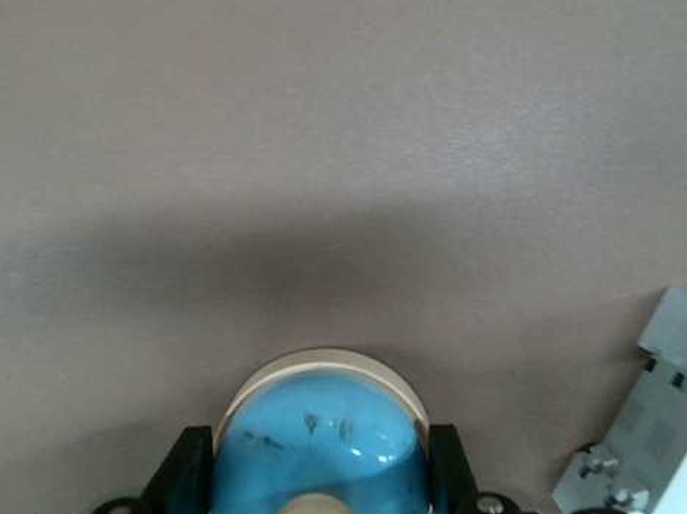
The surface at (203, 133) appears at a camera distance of 0.17 meters.
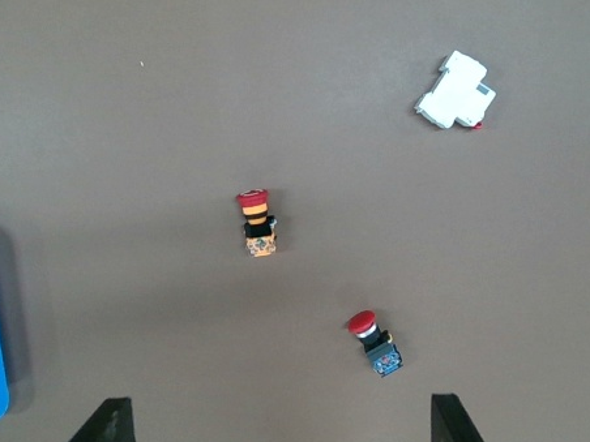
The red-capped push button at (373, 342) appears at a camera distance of 0.62 meters.
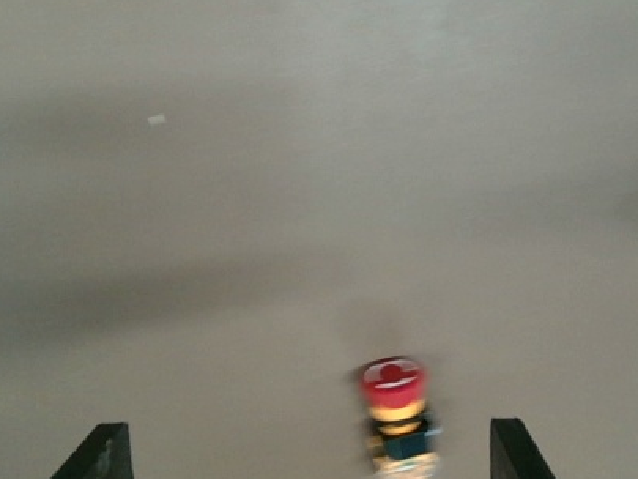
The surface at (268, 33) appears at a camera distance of 0.33 meters.
